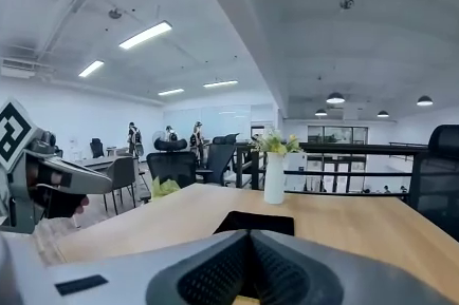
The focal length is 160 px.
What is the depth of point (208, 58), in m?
4.202
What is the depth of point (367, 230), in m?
0.429
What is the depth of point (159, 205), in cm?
63.4
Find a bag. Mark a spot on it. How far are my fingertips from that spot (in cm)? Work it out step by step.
Where the fingertips would meet: at (242, 225), depth: about 10.7 cm
Bag: at (256, 223), depth: about 52.0 cm
Forward = object depth - fingertip depth = 52.0 - 10.7 = 41.3 cm
Right of the fingertips: about 2.2 cm
Down from the fingertips: about 19.7 cm
Total distance = sqrt(forward^2 + right^2 + down^2) = sqrt(41.3^2 + 2.2^2 + 19.7^2) = 45.8 cm
